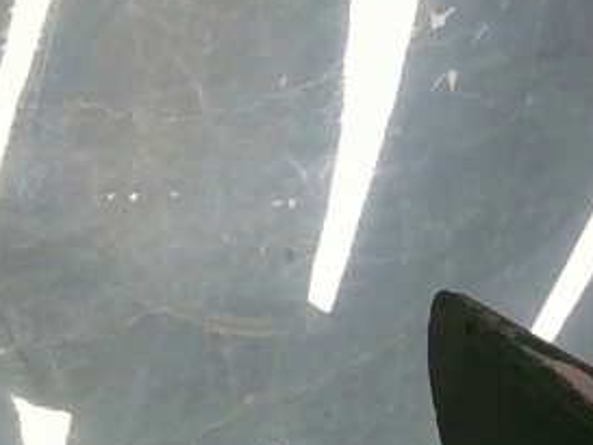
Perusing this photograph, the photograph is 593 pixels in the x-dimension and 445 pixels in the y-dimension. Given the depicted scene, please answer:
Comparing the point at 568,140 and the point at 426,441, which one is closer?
the point at 568,140

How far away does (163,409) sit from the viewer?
0.302 metres

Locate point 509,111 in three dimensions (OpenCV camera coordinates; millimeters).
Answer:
(76, -40, 355)

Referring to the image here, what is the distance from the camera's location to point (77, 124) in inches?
9.16

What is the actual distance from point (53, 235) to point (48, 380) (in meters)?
0.048

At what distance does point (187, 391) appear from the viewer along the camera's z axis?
0.306m

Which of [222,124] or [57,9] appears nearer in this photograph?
[57,9]

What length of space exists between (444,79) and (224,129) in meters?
0.090

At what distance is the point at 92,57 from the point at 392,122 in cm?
11.9

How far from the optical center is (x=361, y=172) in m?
0.315

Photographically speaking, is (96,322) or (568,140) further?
(568,140)

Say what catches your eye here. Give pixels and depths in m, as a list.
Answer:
- pane [250,174]: 0.281 m

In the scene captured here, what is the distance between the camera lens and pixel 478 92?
0.337m

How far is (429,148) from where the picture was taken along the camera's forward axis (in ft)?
1.093

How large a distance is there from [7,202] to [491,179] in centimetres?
20.0

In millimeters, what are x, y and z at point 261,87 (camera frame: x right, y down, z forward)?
(-11, -38, 269)

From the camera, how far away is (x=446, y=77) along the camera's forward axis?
1.054ft

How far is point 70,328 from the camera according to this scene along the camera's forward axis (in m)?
0.261
